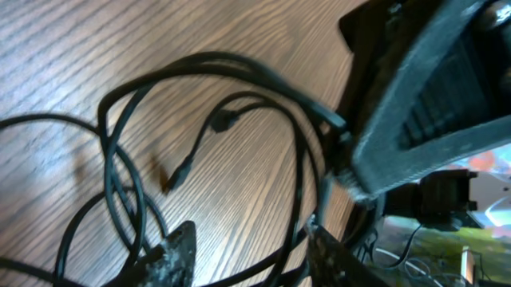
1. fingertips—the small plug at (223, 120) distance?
0.195 m
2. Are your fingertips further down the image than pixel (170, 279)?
no
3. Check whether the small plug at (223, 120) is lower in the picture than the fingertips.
no
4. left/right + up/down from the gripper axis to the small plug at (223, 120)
left: 0.034 m, down: 0.028 m
